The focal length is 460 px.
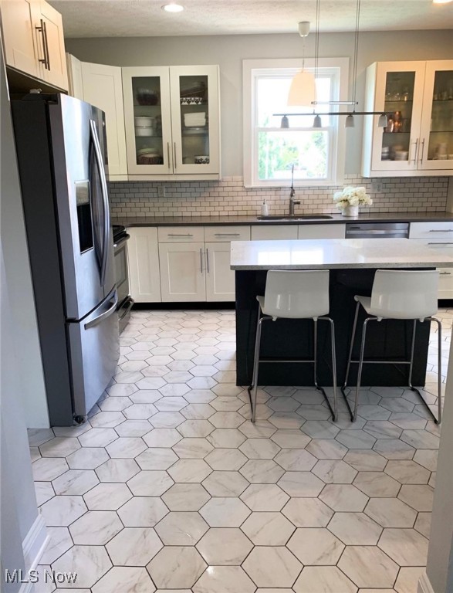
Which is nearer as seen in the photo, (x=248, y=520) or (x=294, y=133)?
(x=248, y=520)

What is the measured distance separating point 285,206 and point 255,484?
3351mm

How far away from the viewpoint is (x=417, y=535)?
180 cm

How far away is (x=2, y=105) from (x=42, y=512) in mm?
1801

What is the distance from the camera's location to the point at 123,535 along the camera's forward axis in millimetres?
1821

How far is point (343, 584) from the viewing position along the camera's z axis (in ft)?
5.23

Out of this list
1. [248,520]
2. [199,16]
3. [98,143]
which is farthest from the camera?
[199,16]

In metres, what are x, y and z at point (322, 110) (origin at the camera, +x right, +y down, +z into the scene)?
(0.96, -1.87, 4.59)

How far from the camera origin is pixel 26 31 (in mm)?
2404

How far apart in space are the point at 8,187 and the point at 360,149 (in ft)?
12.0

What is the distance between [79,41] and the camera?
4.45 m

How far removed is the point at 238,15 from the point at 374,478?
3.67 metres

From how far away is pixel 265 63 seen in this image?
4.50m

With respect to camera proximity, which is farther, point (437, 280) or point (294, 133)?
point (294, 133)

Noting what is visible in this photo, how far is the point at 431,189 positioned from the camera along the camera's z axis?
481 centimetres

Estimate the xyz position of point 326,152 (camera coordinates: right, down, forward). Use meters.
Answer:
(1.05, -1.52, 4.81)

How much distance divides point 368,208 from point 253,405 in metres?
3.04

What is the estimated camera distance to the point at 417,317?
8.07 feet

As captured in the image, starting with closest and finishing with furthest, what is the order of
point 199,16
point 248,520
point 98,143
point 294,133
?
point 248,520
point 98,143
point 199,16
point 294,133

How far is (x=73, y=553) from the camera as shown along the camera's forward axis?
5.71ft

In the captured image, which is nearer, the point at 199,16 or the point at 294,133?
the point at 199,16

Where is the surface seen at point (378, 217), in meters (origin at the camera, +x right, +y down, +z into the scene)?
(1.49, -0.78, 4.48)

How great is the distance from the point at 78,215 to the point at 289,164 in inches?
118
